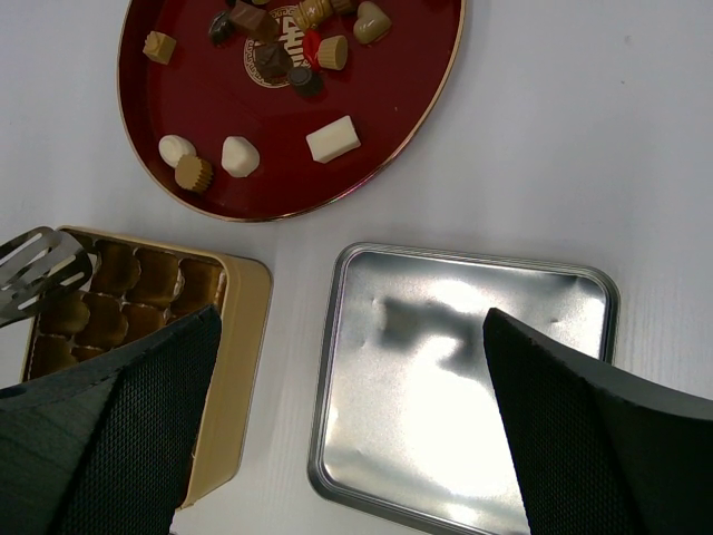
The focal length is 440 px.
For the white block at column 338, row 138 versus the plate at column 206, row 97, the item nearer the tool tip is the white block.
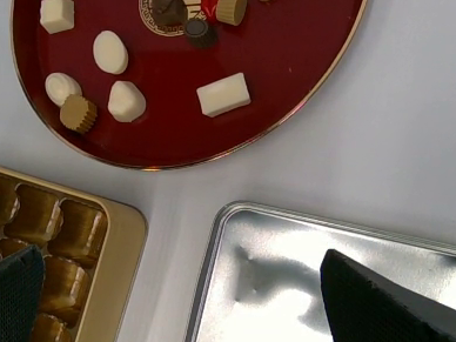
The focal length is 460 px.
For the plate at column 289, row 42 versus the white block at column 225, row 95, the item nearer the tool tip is the white block.
